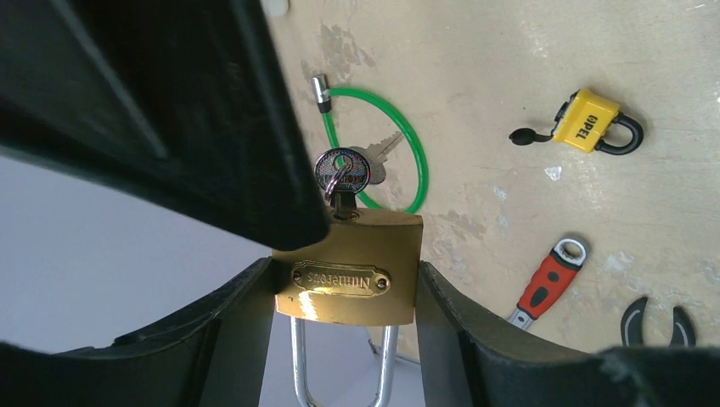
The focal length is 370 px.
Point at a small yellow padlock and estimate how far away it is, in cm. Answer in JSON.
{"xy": [586, 116], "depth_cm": 30.4}
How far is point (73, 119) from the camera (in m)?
0.056
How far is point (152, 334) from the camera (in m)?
0.073
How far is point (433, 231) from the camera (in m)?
0.539
